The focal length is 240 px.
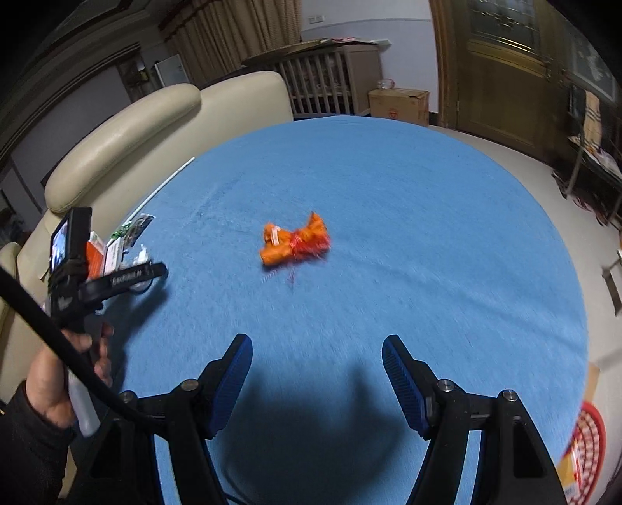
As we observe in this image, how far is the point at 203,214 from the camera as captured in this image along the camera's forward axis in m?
0.34

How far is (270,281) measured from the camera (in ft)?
0.76

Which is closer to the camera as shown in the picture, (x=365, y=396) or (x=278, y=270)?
(x=365, y=396)

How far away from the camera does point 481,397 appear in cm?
6.6

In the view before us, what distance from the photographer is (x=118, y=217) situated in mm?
464

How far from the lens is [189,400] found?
2.53 inches

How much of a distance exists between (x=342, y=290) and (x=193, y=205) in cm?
32.2

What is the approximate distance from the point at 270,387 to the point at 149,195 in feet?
1.90

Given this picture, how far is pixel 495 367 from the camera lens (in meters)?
0.14

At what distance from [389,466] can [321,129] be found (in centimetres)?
57.6

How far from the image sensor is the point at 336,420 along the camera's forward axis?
0.14 metres

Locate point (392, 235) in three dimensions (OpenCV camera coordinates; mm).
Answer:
(81, -39, 238)

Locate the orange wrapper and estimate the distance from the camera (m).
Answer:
(294, 244), 0.224 m

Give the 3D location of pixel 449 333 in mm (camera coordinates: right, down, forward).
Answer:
(108, 48, 164)

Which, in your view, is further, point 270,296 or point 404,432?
point 270,296

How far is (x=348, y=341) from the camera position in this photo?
0.592 ft

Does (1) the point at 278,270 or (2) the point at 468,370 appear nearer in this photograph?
(2) the point at 468,370

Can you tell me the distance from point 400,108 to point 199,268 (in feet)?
6.70

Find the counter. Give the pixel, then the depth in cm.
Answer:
(427, 232), 23.0 cm
